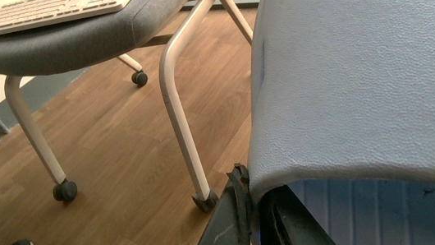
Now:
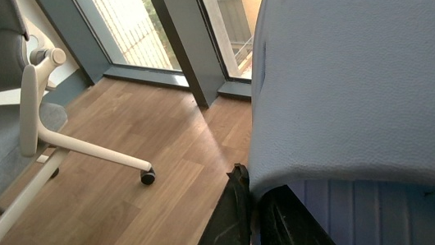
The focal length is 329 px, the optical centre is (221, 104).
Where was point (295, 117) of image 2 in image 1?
moved
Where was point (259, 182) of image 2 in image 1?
on the gripper
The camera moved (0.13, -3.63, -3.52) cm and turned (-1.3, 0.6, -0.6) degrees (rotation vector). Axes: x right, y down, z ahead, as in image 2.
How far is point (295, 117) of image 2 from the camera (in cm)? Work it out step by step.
In image 1: it moved, so can't triangulate
Depth: about 7.7 cm
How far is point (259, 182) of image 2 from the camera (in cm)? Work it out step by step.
In image 1: it moves with the camera, so can't triangulate
Depth: about 7.9 cm
